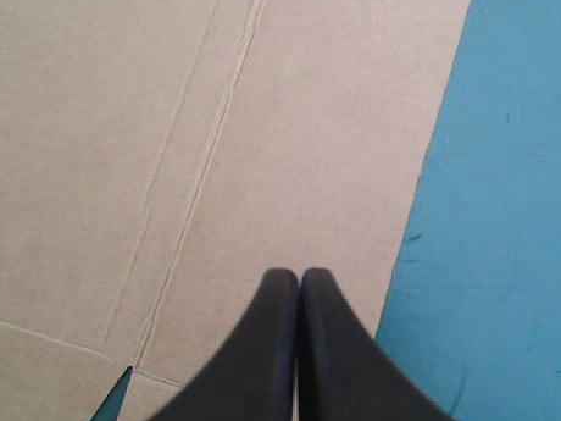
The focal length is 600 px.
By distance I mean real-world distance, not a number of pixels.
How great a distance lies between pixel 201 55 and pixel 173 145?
0.152 feet

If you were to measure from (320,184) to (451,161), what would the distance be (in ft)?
0.203

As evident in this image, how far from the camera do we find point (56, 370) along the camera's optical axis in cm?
27.3

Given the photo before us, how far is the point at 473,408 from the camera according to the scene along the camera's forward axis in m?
0.266

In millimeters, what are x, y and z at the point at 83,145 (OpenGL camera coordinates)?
(-92, 31, -284)

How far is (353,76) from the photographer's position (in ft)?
0.925

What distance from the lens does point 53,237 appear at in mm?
280

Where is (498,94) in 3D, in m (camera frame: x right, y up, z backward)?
(0.102, 0.054, -0.279)

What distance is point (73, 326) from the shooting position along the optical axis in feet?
0.903

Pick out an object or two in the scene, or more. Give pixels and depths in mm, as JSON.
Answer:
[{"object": "board", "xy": [85, 71], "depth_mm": 288}]

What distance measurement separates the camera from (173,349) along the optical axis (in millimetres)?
272

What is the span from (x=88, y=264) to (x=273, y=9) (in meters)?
0.148

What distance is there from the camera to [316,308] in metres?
0.102

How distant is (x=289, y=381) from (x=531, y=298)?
8.44 inches

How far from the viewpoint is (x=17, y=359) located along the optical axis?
0.275m
